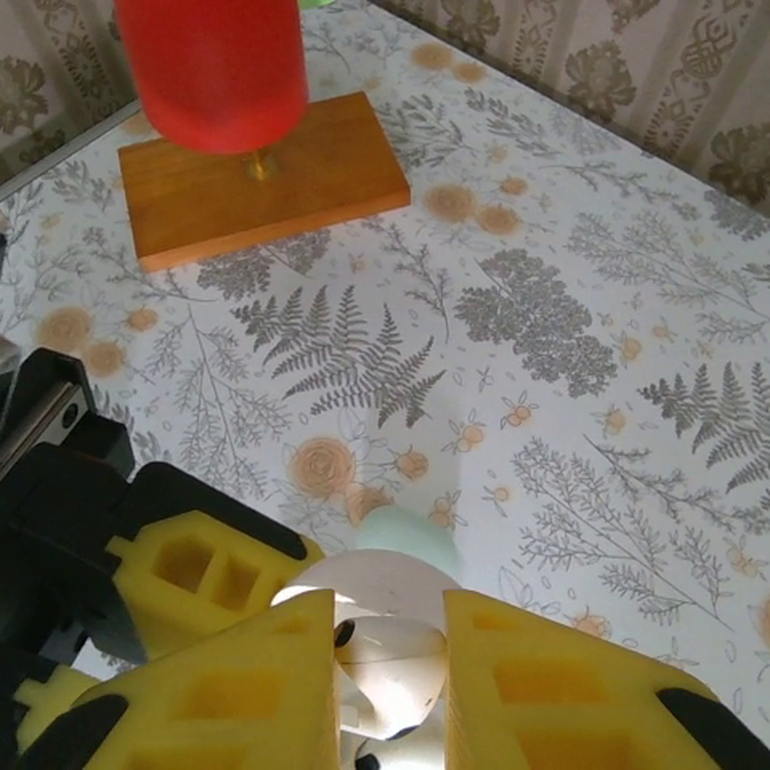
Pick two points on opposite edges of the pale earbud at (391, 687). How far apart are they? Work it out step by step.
True size ≈ 2.1 cm
Opposite edges: (391, 616), (391, 737)
Size in the image = 737 - 616 = 121 px
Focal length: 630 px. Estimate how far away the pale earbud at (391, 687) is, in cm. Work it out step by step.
Distance from the camera = focal length × true size / size in the image = 630 × 2.1 / 121 = 10.9 cm
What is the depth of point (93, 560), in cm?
11.4
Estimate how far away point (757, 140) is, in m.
0.474
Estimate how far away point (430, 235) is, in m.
0.484
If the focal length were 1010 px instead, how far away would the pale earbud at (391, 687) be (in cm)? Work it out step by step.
Distance from the camera = focal length × true size / size in the image = 1010 × 2.1 / 121 = 17.5 cm
